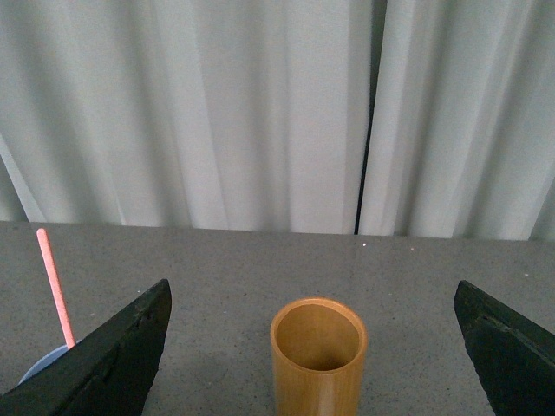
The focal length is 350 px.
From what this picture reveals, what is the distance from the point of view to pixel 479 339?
88 mm

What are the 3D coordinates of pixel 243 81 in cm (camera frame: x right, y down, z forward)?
(-5.3, -19.9, 52.0)

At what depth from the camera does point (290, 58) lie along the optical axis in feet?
1.62

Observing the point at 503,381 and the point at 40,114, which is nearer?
the point at 503,381

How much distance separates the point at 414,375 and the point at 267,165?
1.275 feet

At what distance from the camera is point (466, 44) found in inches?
18.83

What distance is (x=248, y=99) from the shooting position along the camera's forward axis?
537mm

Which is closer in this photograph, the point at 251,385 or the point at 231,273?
the point at 251,385

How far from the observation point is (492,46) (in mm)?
462

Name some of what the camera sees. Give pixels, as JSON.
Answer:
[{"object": "blue cup", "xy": [43, 362]}, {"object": "holder", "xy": [318, 365]}]

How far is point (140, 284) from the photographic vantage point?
522 mm

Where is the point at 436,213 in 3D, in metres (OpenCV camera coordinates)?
(0.279, 0.001, 0.606)

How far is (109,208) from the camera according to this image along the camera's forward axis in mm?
691

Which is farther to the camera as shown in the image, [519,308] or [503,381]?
[519,308]

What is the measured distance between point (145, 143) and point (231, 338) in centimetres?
36.5

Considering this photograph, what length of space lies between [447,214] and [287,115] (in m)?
0.33

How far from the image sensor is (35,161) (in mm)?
621

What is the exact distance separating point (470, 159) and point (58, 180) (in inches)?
28.60
